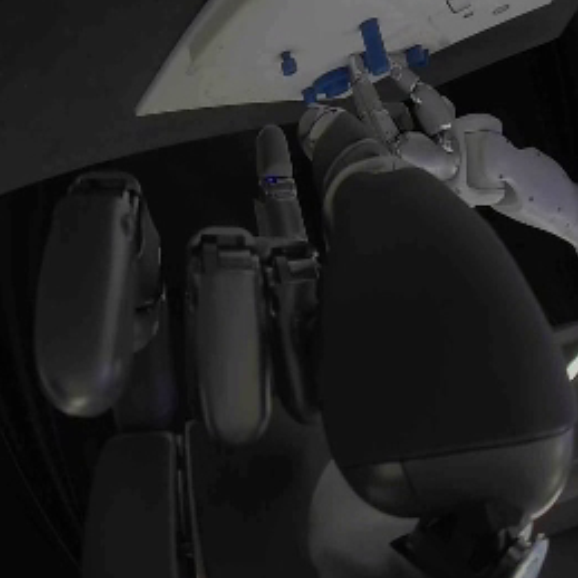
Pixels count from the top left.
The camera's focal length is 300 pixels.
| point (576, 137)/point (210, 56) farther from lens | point (576, 137) |
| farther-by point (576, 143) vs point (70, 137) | 62.4 cm |
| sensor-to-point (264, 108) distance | 37.8 cm |
